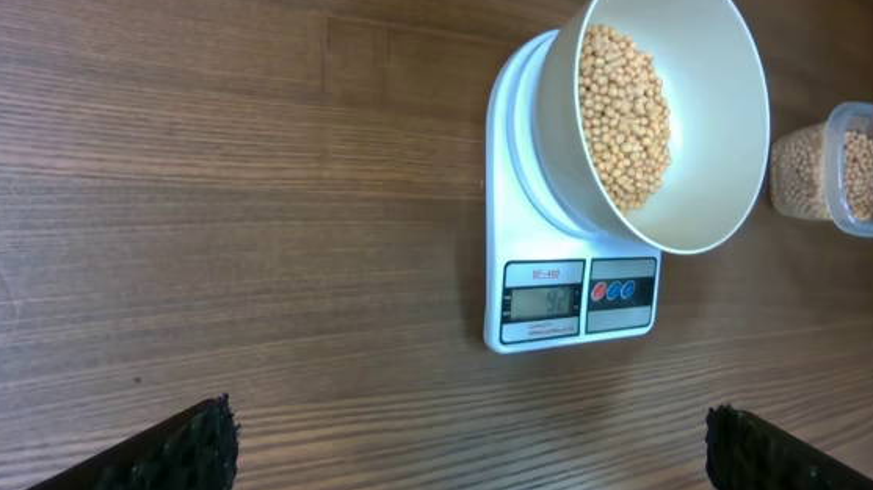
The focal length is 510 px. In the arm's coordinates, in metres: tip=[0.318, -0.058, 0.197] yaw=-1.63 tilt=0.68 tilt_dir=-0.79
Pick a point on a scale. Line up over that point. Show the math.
Scale: pixel (571, 274)
Going straight down, the gripper lands at: (299, 319)
Error right in the image ~ 0.175 m
Error up in the image ~ 0.026 m
Image right, in the arm's axes = (cos(yaw), sin(yaw)) = (cos(-1.63), sin(-1.63)) = (-0.059, -0.998)
Image up, in the arm's axes = (-sin(yaw), cos(yaw)) = (0.998, -0.059)
Move = error right * image right + error up * image up = 0.175 * (-0.059, -0.998) + 0.026 * (0.998, -0.059) = (0.016, -0.176) m
Target = tip + move = (0.318, -0.058) + (0.016, -0.176) = (0.334, -0.234) m
Distance to move = sqrt(0.016**2 + (-0.176)**2) = 0.177 m
Lined up before moving (within 0.02 m)? 0.177 >= 0.02, so no
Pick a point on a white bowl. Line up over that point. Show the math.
White bowl: pixel (665, 5)
Going straight down, the gripper lands at: (299, 319)
Error right in the image ~ 0.201 m
Error up in the image ~ 0.196 m
Image right, in the arm's axes = (cos(yaw), sin(yaw)) = (cos(-1.63), sin(-1.63)) = (-0.059, -0.998)
Image up, in the arm's axes = (-sin(yaw), cos(yaw)) = (0.998, -0.059)
Move = error right * image right + error up * image up = 0.201 * (-0.059, -0.998) + 0.196 * (0.998, -0.059) = (0.184, -0.212) m
Target = tip + move = (0.318, -0.058) + (0.184, -0.212) = (0.502, -0.270) m
Distance to move = sqrt(0.184**2 + (-0.212)**2) = 0.281 m
Lined up before moving (within 0.02 m)? 0.281 >= 0.02, so no
